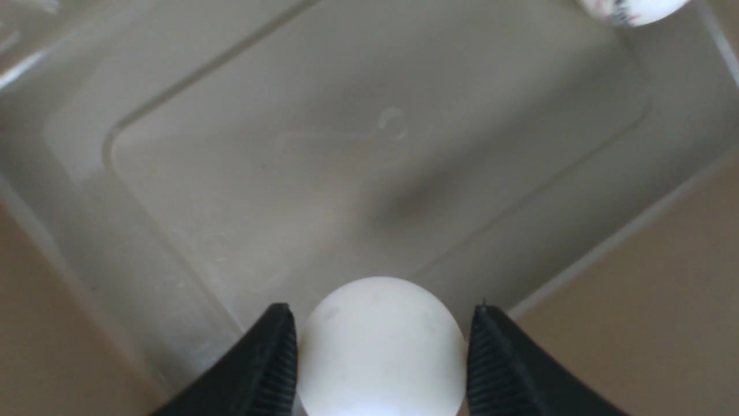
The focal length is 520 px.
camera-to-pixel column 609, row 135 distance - 19.1 cm
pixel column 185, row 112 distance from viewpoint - 17.1 cm
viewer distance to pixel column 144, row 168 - 17.1 cm
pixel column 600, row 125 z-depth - 19.0 cm
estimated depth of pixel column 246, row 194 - 17.6 cm
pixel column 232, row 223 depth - 17.7 cm
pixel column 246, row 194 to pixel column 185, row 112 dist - 3.3 cm
